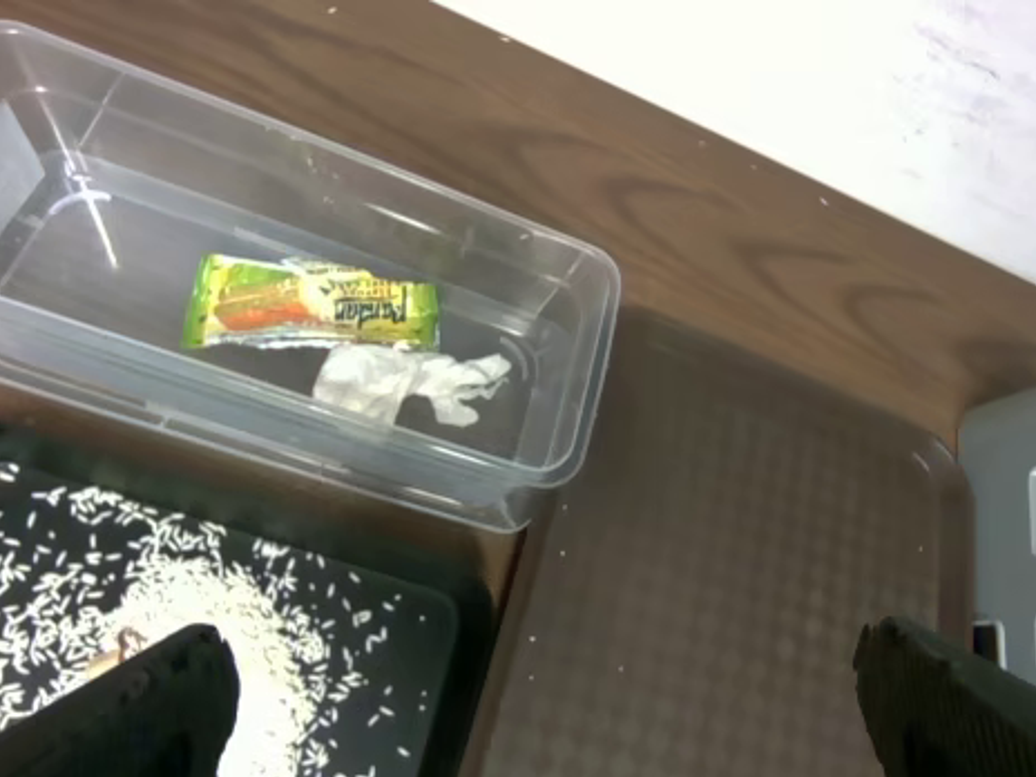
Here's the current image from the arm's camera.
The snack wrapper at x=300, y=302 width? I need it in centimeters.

around 4.9 cm

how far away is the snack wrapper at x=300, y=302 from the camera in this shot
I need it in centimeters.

around 40.9 cm

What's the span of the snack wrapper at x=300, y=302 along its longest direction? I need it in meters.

around 0.132 m

